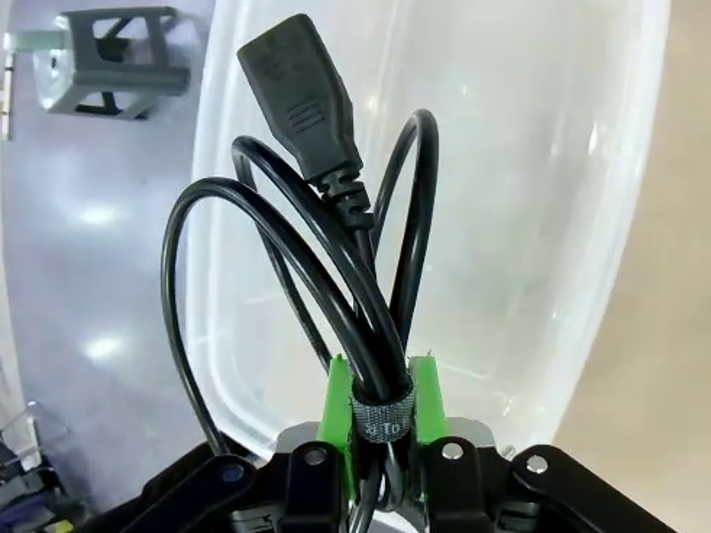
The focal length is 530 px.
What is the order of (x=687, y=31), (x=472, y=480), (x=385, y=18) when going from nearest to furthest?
(x=472, y=480) → (x=687, y=31) → (x=385, y=18)

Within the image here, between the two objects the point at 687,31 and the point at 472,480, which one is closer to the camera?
the point at 472,480

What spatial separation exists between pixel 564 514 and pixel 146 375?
2.29m

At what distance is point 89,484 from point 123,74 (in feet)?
8.68

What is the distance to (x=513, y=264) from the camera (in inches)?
12.12

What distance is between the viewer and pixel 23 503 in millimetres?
2604

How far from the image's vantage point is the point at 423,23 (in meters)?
0.30

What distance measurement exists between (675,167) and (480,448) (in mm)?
230

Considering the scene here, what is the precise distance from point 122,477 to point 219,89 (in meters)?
2.89

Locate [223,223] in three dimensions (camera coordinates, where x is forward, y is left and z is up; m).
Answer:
(0.294, 0.076, 0.024)

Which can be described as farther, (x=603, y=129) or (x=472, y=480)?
(x=603, y=129)

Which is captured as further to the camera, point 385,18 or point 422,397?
point 385,18

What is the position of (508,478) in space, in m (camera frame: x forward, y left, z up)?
(0.102, -0.032, -0.045)

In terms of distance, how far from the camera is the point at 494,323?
0.32 meters

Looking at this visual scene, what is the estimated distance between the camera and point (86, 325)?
2314 millimetres

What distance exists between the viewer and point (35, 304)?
2.60 metres

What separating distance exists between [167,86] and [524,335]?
61.56 inches

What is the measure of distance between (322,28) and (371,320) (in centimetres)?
24.1

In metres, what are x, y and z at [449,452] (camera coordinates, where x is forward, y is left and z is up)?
(0.106, -0.020, -0.040)

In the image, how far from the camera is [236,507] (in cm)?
9.6

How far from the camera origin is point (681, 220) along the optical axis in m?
0.26

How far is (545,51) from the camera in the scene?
27.0 centimetres

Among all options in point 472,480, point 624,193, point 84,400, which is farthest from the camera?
point 84,400
